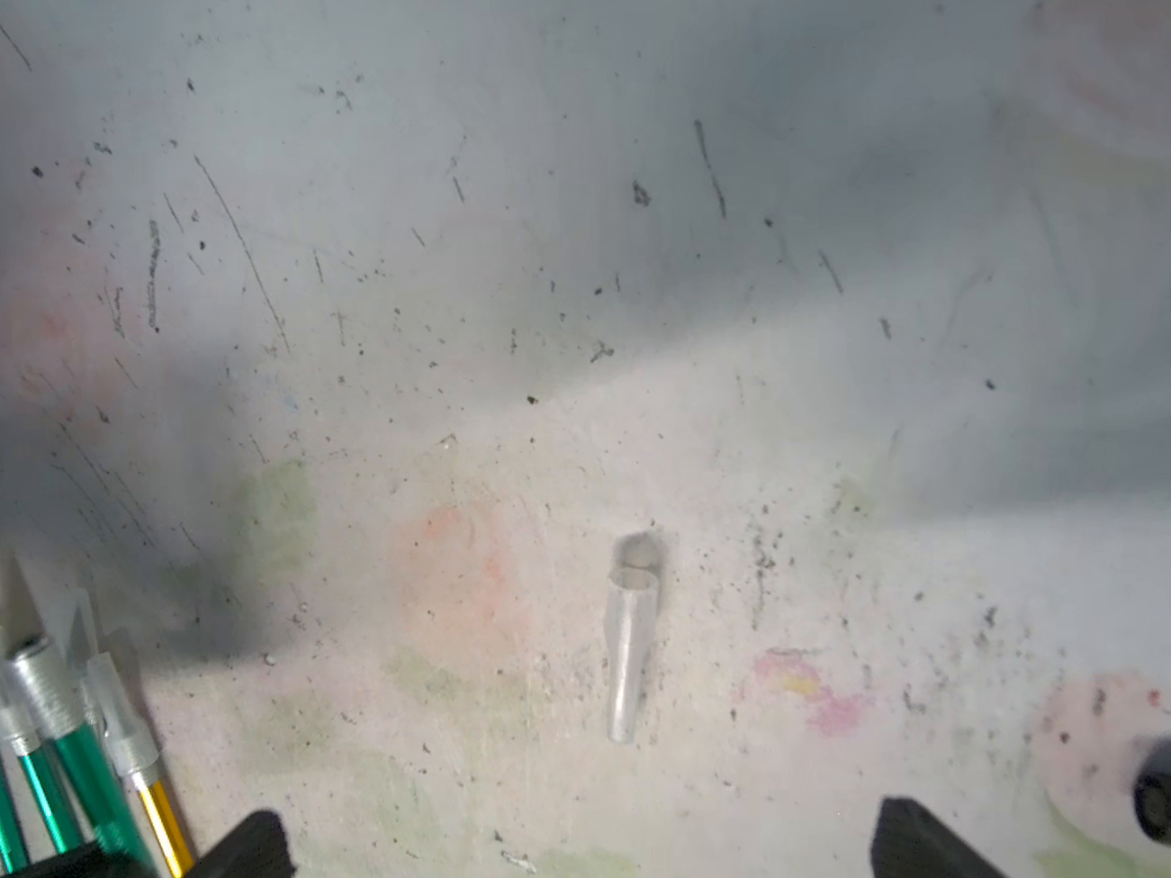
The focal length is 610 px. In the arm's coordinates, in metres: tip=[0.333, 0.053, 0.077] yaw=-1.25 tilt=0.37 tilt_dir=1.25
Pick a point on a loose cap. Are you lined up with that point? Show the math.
Loose cap: at (629, 645)
Spot straight below the gripper: (647, 633)
Gap right in the image ≈ -0.005 m
Gap up in the image ≈ -0.005 m
Image right, in the arm's axes = (cos(yaw), sin(yaw)) = (cos(-1.25), sin(-1.25)) = (0.315, -0.949)
Image up, in the arm's axes = (-sin(yaw), cos(yaw)) = (0.949, 0.315)
Move = gap right × image right + gap up × image up = -0.005 × (0.315, -0.949) + (-0.005) × (0.949, 0.315) = (-0.006, 0.003) m
Goal = tip + move = (0.333, 0.053) + (-0.006, 0.003) = (0.327, 0.056) m
Length of the move = √((-0.006)² + 0.003²) = 0.007 m
Lined up (within 0.02 m)? 0.007 < 0.02, so yes
